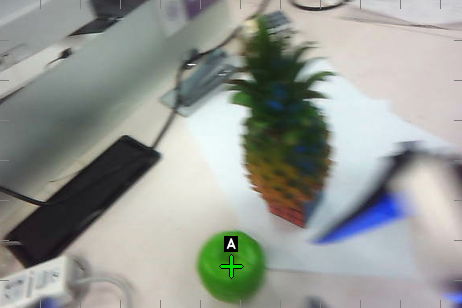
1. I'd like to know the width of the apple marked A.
7.7 cm
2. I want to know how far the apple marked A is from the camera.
39.7 cm
